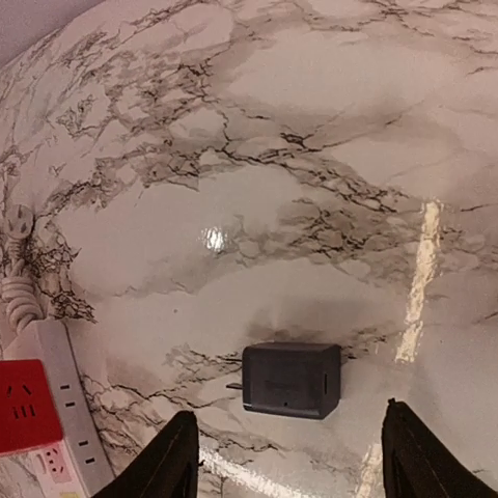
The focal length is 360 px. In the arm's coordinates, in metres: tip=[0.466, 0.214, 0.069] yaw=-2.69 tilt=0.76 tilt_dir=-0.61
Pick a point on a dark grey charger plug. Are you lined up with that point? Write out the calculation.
Dark grey charger plug: pixel (289, 378)
Going straight down, the gripper lands at: (324, 401)
Offset right in the image ~ -0.014 m
Offset up in the image ~ 0.009 m
Image right, in the arm's axes = (cos(yaw), sin(yaw)) = (cos(-2.69), sin(-2.69)) = (-0.900, -0.436)
Image up, in the arm's axes = (-sin(yaw), cos(yaw)) = (0.436, -0.900)
Move = offset right * image right + offset up * image up = -0.014 * (-0.900, -0.436) + 0.009 * (0.436, -0.900) = (0.017, -0.002) m
Target = tip + move = (0.466, 0.214) + (0.017, -0.002) = (0.483, 0.212) m
Length of the move = sqrt(0.017**2 + (-0.002)**2) = 0.017 m
Lined up (within 0.02 m)? 0.017 < 0.02, so yes
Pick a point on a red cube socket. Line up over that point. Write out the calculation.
Red cube socket: pixel (8, 415)
Going straight down, the gripper lands at: (324, 401)
Offset right in the image ~ -0.185 m
Offset up in the image ~ -0.037 m
Image right, in the arm's axes = (cos(yaw), sin(yaw)) = (cos(-2.69), sin(-2.69)) = (-0.900, -0.436)
Image up, in the arm's axes = (-sin(yaw), cos(yaw)) = (0.436, -0.900)
Move = offset right * image right + offset up * image up = -0.185 * (-0.900, -0.436) + (-0.037) * (0.436, -0.900) = (0.150, 0.114) m
Target = tip + move = (0.466, 0.214) + (0.150, 0.114) = (0.616, 0.328) m
Length of the move = sqrt(0.150**2 + 0.114**2) = 0.188 m
Lined up before moving (within 0.02 m)? 0.188 >= 0.02, so no
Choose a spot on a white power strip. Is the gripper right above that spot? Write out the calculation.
White power strip: pixel (74, 469)
Going straight down, the gripper lands at: (324, 401)
Offset right in the image ~ -0.170 m
Offset up in the image ~ -0.076 m
Image right, in the arm's axes = (cos(yaw), sin(yaw)) = (cos(-2.69), sin(-2.69)) = (-0.900, -0.436)
Image up, in the arm's axes = (-sin(yaw), cos(yaw)) = (0.436, -0.900)
Move = offset right * image right + offset up * image up = -0.170 * (-0.900, -0.436) + (-0.076) * (0.436, -0.900) = (0.120, 0.143) m
Target = tip + move = (0.466, 0.214) + (0.120, 0.143) = (0.586, 0.357) m
Length of the move = sqrt(0.120**2 + 0.143**2) = 0.187 m
Lined up (within 0.02 m)? 0.187 >= 0.02, so no
